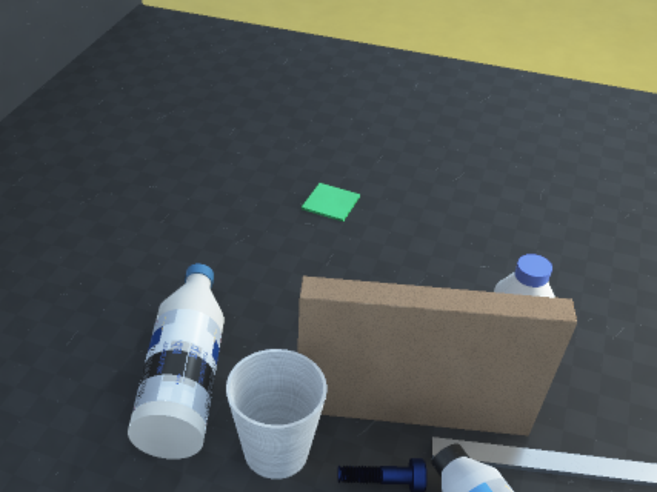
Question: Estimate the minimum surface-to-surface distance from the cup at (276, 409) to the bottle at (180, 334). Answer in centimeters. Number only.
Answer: 2.9

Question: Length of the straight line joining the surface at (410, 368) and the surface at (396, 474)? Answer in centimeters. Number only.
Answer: 9.2

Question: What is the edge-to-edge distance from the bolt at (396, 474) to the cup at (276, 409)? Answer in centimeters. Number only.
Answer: 2.9

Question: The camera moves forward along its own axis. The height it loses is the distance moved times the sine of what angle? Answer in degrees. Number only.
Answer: 40

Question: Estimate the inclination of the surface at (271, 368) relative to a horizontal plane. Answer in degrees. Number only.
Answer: 82

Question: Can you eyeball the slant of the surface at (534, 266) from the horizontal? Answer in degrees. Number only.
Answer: 1

